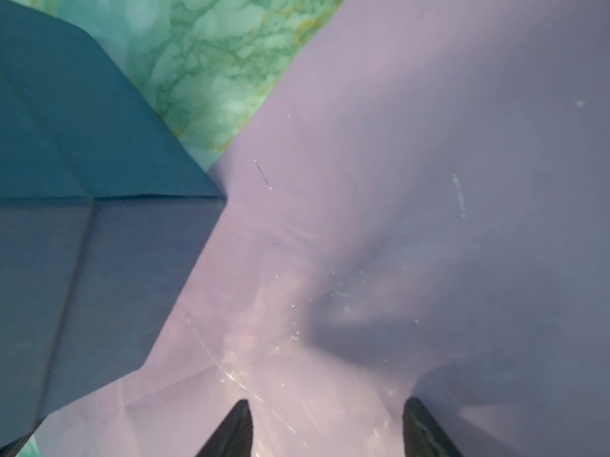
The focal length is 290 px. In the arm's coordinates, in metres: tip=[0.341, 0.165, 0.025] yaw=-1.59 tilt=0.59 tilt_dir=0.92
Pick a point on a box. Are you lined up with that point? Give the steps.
Box: at (25, 223)
Spot straight below the gripper: (344, 389)
Offset right in the picture: about -0.054 m
Offset up in the picture: about 0.060 m
Picture right, in the arm's axes = (cos(yaw), sin(yaw)) = (cos(-1.59), sin(-1.59)) = (-0.019, -1.000)
Picture up, in the arm's axes = (-sin(yaw), cos(yaw)) = (1.000, -0.019)
Move = offset right * picture right + offset up * picture up = -0.054 * (-0.019, -1.000) + 0.060 * (1.000, -0.019) = (0.061, 0.053) m
Target = tip + move = (0.341, 0.165) + (0.061, 0.053) = (0.402, 0.218) m
Length of the move = sqrt(0.061^2 + 0.053^2) = 0.081 m
Lined up (within 0.02 m)? 0.081 >= 0.02, so no
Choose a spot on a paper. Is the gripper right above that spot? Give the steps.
Paper: at (472, 178)
Spot straight below the gripper: (344, 389)
Offset right in the picture: about 0.039 m
Offset up in the picture: about 0.071 m
Picture right, in the arm's axes = (cos(yaw), sin(yaw)) = (cos(-1.59), sin(-1.59)) = (-0.019, -1.000)
Picture up, in the arm's axes = (-sin(yaw), cos(yaw)) = (1.000, -0.019)
Move = offset right * picture right + offset up * picture up = 0.039 * (-0.019, -1.000) + 0.071 * (1.000, -0.019) = (0.070, -0.040) m
Target = tip + move = (0.341, 0.165) + (0.070, -0.040) = (0.411, 0.125) m
Length of the move = sqrt(0.070^2 + (-0.040)^2) = 0.081 m
Lined up (within 0.02 m)? 0.081 >= 0.02, so no
